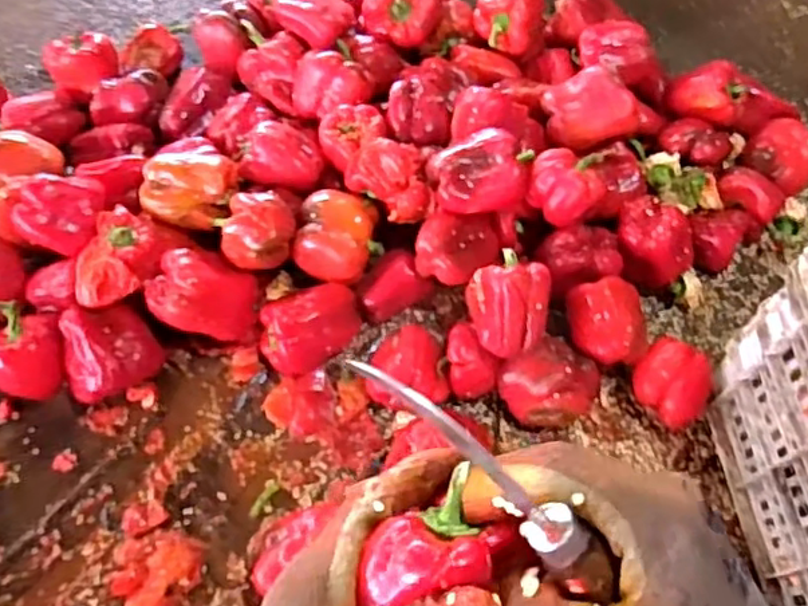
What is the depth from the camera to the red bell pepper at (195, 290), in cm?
77.9
